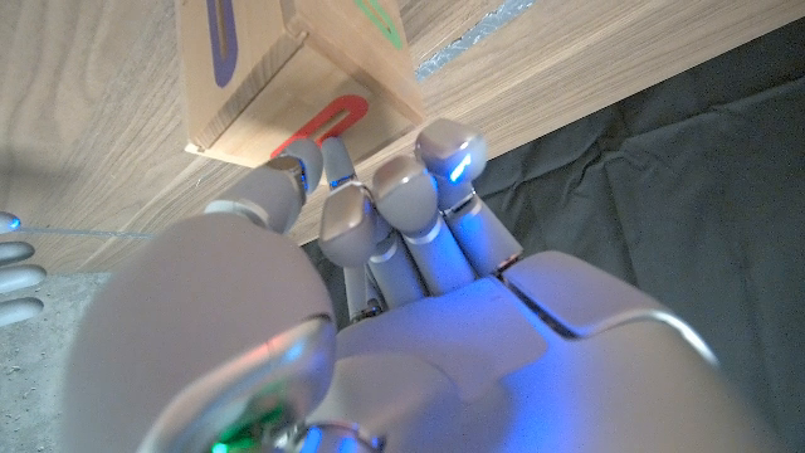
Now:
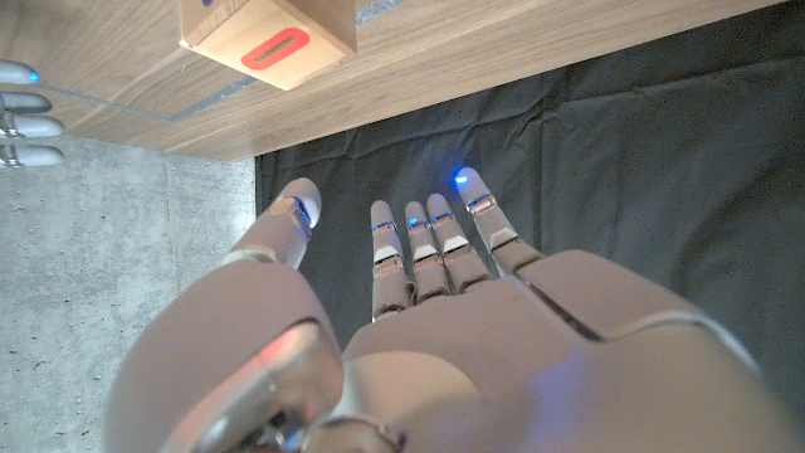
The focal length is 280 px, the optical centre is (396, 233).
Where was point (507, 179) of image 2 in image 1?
[576, 235]
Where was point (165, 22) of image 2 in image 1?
[176, 134]
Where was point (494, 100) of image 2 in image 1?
[539, 152]
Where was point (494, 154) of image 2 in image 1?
[553, 209]
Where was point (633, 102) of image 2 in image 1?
[715, 123]
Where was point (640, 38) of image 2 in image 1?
[708, 54]
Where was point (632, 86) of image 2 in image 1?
[706, 106]
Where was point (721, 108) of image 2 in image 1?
out of view
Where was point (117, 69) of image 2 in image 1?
[126, 197]
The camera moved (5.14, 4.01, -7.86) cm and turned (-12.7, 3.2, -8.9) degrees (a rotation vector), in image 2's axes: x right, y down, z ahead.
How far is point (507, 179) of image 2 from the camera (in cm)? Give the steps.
Match in image 1: (576, 235)
Lens distortion: small
Corrected for the turn = (576, 235) rotated by (12.7, -3.2, 8.9) degrees = (559, 200)
Parallax in x = 559 - 507 = 52 px
Pixels from centre = 559 - 396 = 163 px
Depth = (focal length * move right - pixels from centre * move ahead) / parallax = (280 * 5.14 - 163 * (-7.86)) / 52 = (1439.2 - (-1281.18)) / 52 = 2720.38 / 52 = 52.3 cm
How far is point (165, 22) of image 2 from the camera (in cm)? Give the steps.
Match in image 1: (176, 134)
Lens distortion: small, but non-square pixels can throw off triangulation
Depth by eye ~ 26.8 cm
